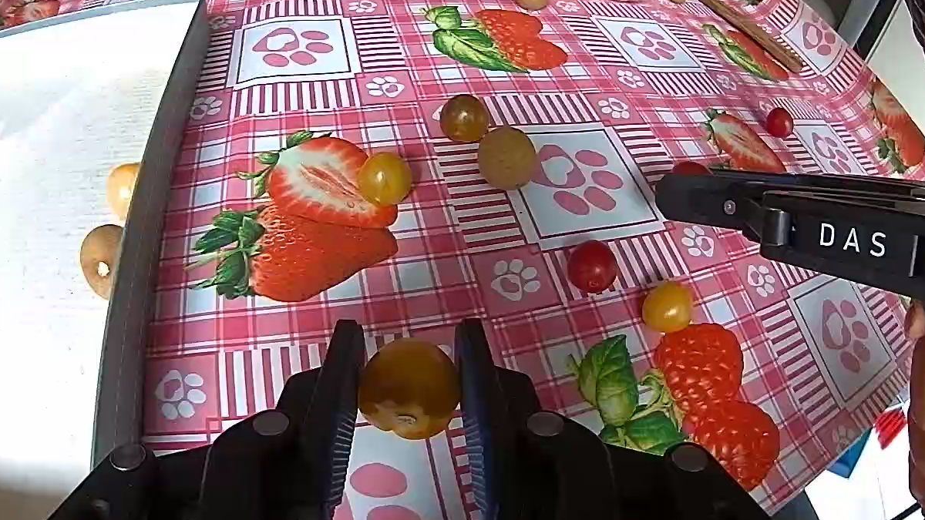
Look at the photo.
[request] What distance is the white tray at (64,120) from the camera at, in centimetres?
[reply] 21.2 cm
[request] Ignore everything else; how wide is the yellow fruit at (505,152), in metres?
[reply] 0.024 m
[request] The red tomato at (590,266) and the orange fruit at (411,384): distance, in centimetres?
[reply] 9.2 cm
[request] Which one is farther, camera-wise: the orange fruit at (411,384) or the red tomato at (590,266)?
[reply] The red tomato
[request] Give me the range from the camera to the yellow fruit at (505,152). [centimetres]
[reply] 19.1 cm
